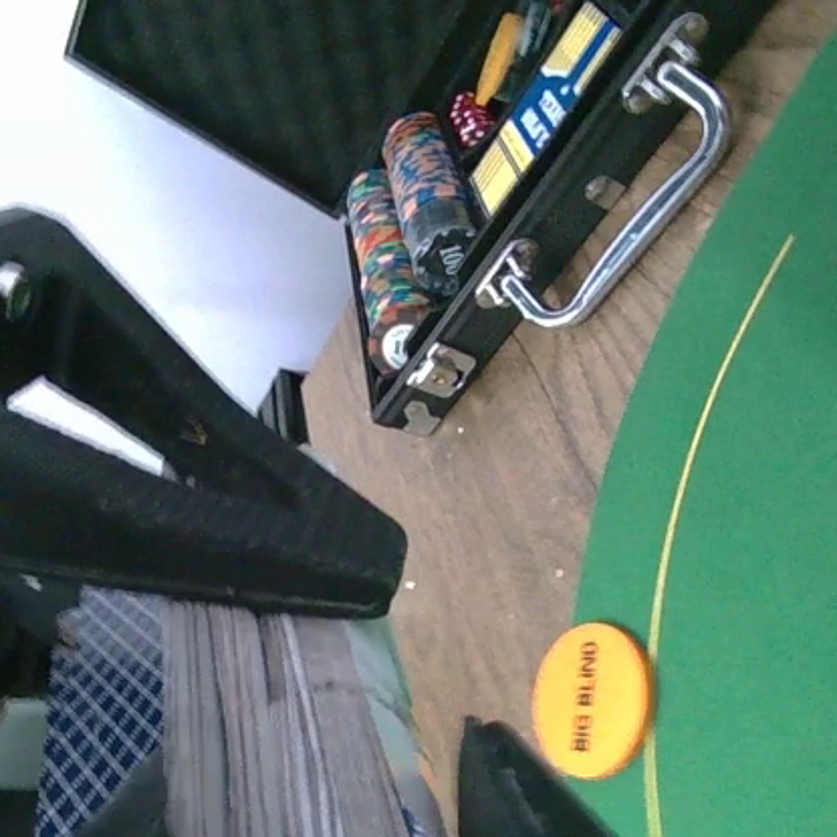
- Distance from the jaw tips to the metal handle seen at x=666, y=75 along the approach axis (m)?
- Still 0.241 metres.
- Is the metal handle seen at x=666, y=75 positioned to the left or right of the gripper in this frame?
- Right!
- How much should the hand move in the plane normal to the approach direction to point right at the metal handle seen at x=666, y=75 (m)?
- You'd move 0.113 metres right and 0.086 metres up.
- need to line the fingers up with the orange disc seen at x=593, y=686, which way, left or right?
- I'd say right.
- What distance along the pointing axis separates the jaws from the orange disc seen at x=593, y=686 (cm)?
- 12.8 centimetres from the fingertips.
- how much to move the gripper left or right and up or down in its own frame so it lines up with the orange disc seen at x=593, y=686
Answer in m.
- It's 0.080 metres right and 0.092 metres down in the gripper's frame.
